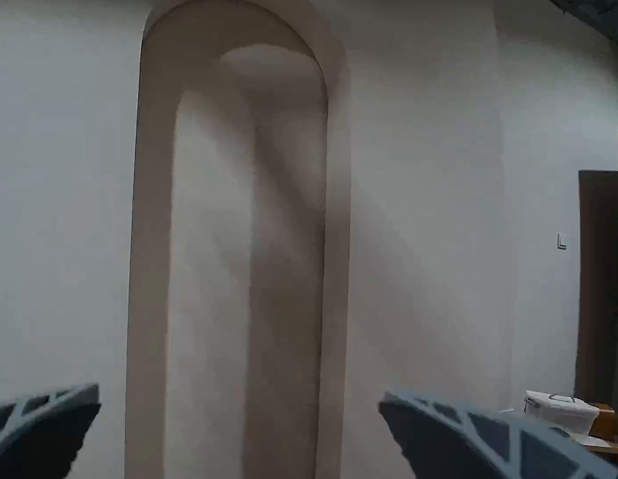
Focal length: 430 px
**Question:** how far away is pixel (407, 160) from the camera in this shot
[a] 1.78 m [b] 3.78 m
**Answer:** [a]

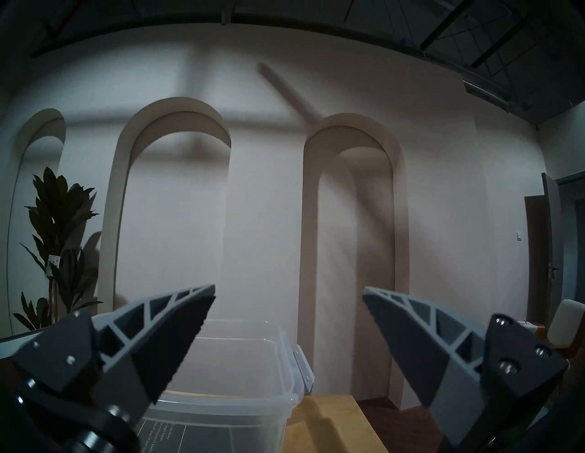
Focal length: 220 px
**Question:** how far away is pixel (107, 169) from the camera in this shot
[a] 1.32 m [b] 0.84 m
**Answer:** [a]

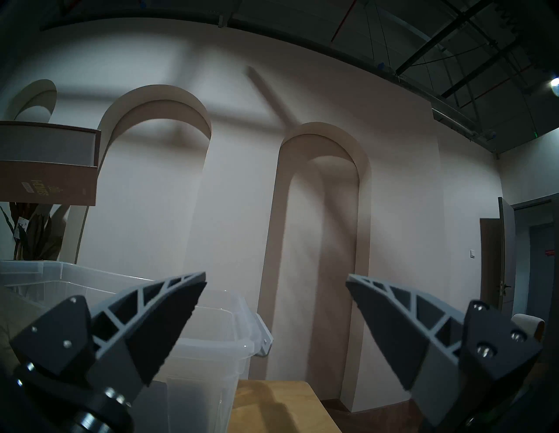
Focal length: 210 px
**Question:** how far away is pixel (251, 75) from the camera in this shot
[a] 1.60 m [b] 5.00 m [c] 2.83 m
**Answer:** [a]

